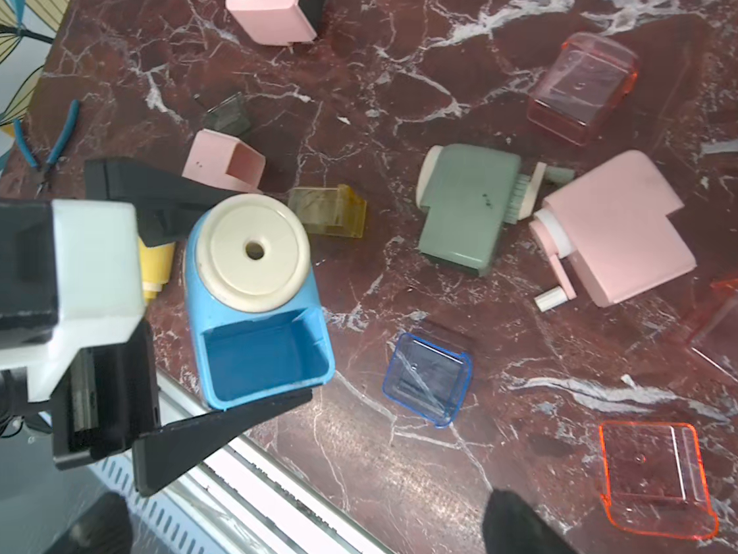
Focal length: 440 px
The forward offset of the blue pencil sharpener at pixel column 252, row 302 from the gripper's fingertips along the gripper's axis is 94 mm.
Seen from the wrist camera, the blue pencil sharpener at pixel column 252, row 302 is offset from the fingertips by 23 mm to the left.
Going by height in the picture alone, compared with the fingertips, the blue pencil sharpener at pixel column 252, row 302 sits higher.
